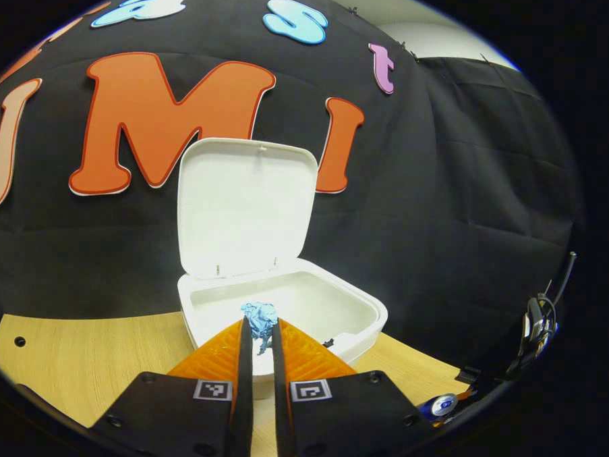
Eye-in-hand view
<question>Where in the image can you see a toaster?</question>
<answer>not in the image</answer>
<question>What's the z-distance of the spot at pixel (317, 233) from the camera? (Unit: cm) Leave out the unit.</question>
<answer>36.9</answer>
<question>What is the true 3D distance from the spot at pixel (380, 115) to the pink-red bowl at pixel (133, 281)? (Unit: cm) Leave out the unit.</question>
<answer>no pink-red bowl in this image</answer>
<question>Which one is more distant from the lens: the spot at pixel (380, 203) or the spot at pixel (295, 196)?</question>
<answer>spot at pixel (380, 203)</answer>
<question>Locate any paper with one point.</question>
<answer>(260, 317)</answer>
